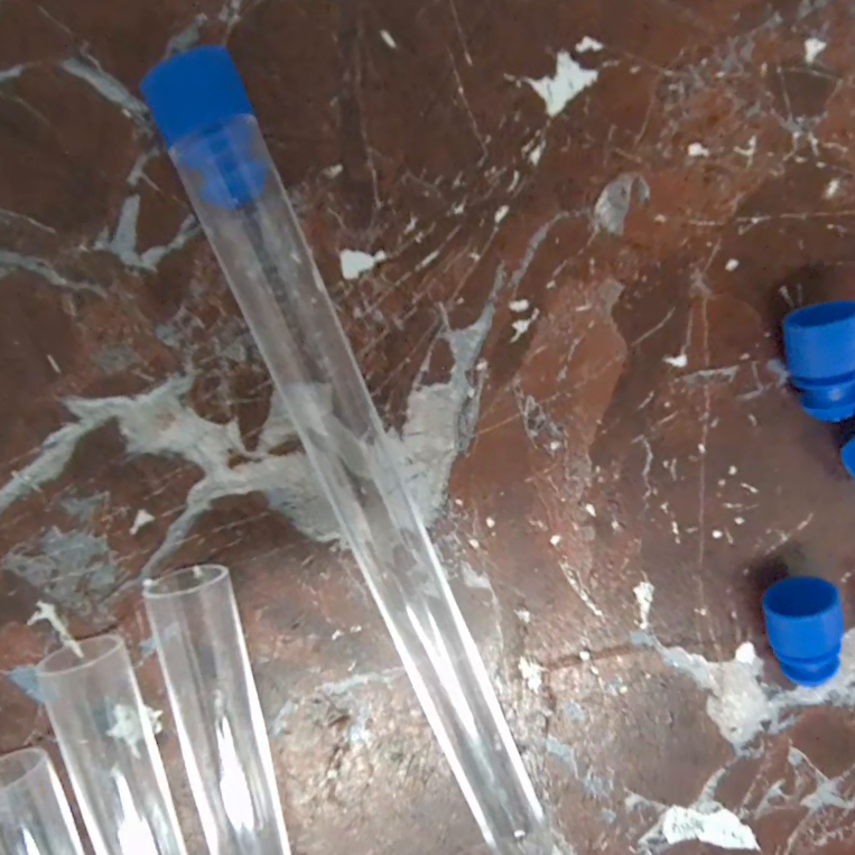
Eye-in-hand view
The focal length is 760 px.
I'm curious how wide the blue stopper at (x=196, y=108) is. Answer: 1.4 centimetres
